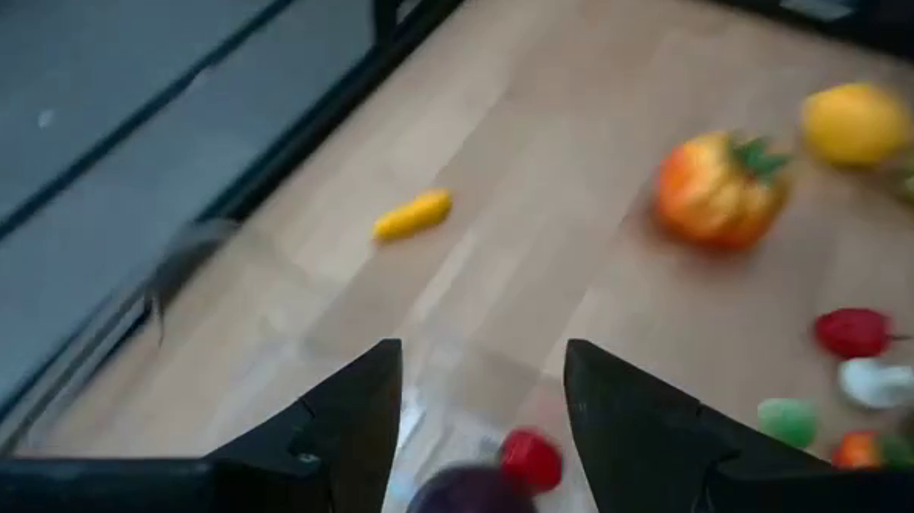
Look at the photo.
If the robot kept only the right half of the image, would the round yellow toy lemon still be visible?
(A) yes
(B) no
(A)
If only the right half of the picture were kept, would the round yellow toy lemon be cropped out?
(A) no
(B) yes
(A)
